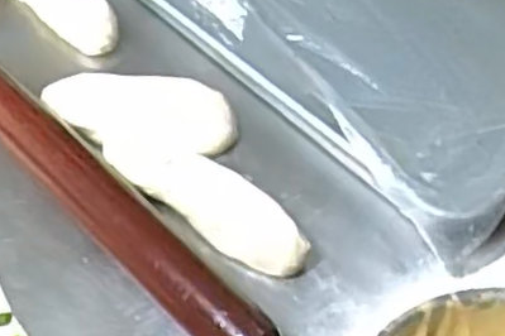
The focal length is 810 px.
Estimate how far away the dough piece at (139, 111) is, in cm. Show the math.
Edges: (41, 99), (236, 121)
True size ≈ 14.3 cm
Size in pixels = sqrt((236 - 41)^2 + (121 - 99)^2) = 196 px
Depth = focal length * true size / size in pixels = 810 * 14.3 / 196 = 59.1 cm
